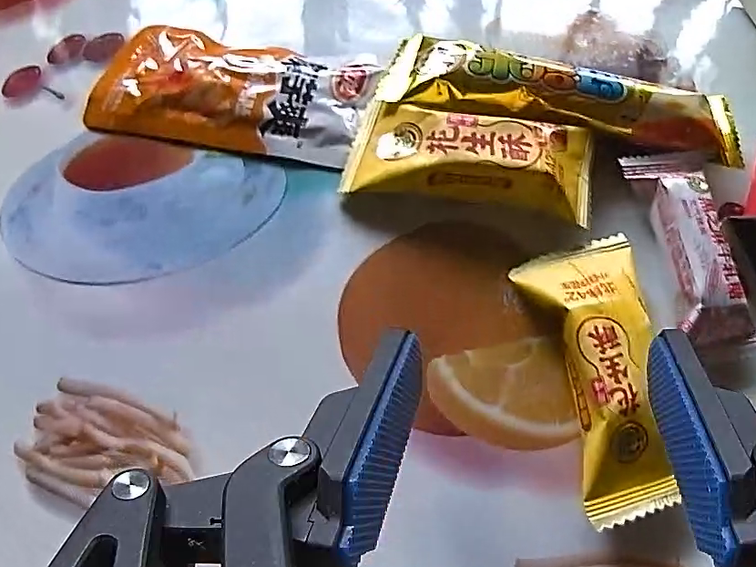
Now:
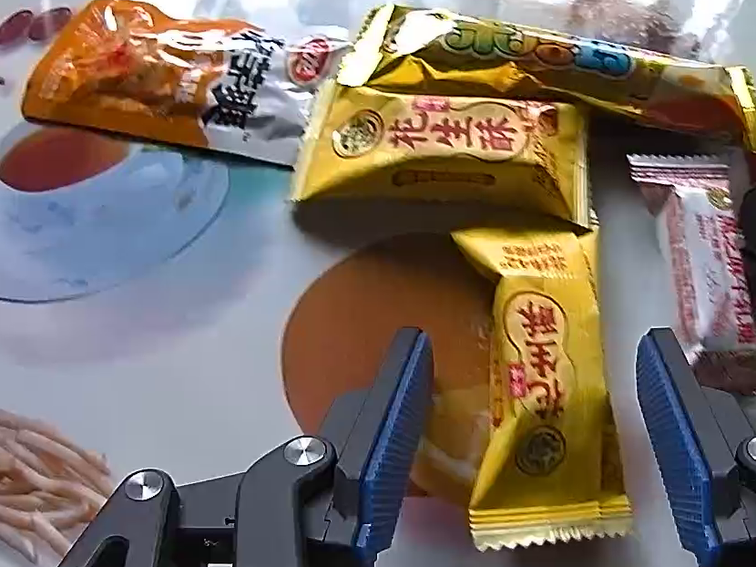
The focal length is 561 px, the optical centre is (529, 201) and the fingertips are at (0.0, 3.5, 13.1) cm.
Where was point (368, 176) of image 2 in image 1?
[408, 175]
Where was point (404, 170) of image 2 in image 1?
[438, 172]
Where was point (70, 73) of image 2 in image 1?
[132, 90]
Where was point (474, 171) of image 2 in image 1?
[495, 176]
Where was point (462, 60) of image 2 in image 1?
[482, 84]
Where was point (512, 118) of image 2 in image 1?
[528, 134]
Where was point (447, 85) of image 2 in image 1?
[468, 104]
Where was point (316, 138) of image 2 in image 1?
[364, 144]
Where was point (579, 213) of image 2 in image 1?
[580, 214]
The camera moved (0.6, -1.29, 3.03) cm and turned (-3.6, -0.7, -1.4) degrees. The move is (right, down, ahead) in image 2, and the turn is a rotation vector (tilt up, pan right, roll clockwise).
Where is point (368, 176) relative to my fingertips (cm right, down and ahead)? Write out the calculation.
Same point in image 1: (408, 175)
Lens distortion: small
Corrected for the turn = (408, 175) rotated by (3.6, 0.7, 1.4) degrees = (416, 137)
Parallax in x = 416 - 368 = 48 px
Pixels from centre = 416 - 529 = -113 px
Depth = (focal length * move right - pixels from centre * move ahead) / parallax = (561 * 0.6 - (-113) * 3.03) / 48 = (336.6 - (-342.39)) / 48 = 678.99 / 48 = 14.1 cm
Right of the camera ≈ -4.2 cm
Down from the camera ≈ -0.7 cm
Offset = (right, down, depth) - fingertips = (-4.2, -0.7, 14.1) - (0.0, 3.5, 13.1) = (-4.2, -4.2, 1.0) cm
Would closing now pinch that exact spot? no
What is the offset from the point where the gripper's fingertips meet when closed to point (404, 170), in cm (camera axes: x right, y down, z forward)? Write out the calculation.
Same point in image 1: (438, 172)
Lens distortion: small
Corrected for the turn = (438, 172) rotated by (3.6, 0.7, 1.4) degrees = (446, 134)
Parallax in x = 446 - 404 = 42 px
Pixels from centre = 446 - 529 = -83 px
Depth = (focal length * move right - pixels from centre * move ahead) / parallax = (561 * 0.6 - (-83) * 3.03) / 42 = (336.6 - (-251.49)) / 42 = 588.09 / 42 = 14.0 cm
Right of the camera = (x - centre x) * depth / focal length = (404 - 529) * 14.0 / 561 = -3.1 cm
Down from the camera = (y - centre y) * depth / focal length = (170 - 201) * 14.0 / 561 = -0.8 cm
Offset = (right, down, depth) - fingertips = (-3.1, -0.8, 14.0) - (0.0, 3.5, 13.1) = (-3.1, -4.3, 0.9) cm
Would closing now pinch that exact spot? no
